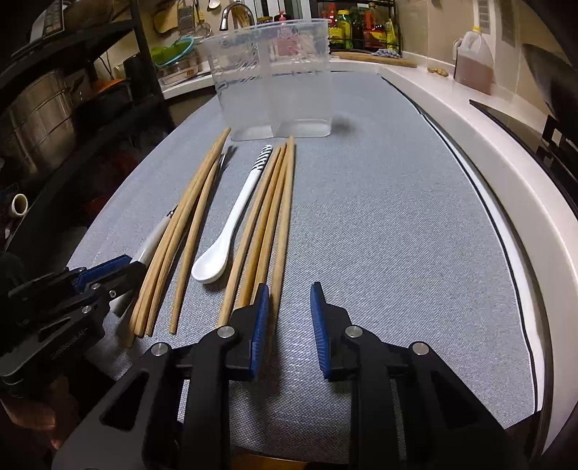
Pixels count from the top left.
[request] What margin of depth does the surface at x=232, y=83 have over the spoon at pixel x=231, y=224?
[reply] 5.7 centimetres
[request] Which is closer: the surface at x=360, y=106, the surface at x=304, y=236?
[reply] the surface at x=304, y=236
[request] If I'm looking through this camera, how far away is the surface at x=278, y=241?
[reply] 15.9 centimetres
